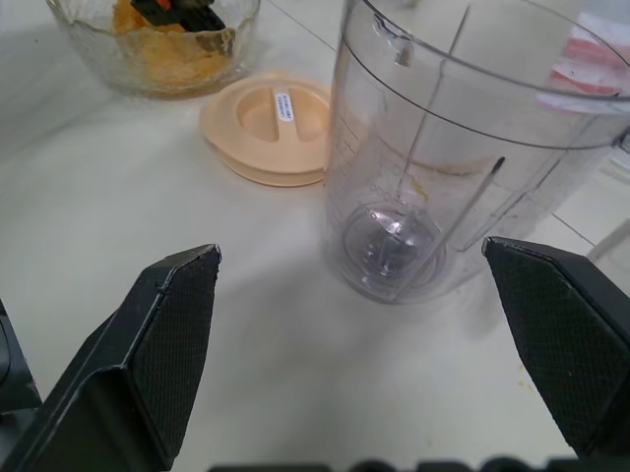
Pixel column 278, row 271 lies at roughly 9.9 in from the camera.
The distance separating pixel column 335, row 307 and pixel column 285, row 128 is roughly 5.5 in.
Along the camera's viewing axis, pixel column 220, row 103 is 12.2 in out.
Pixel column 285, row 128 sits 11.6 in from the camera.
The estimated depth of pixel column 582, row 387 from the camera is 2.6 in.
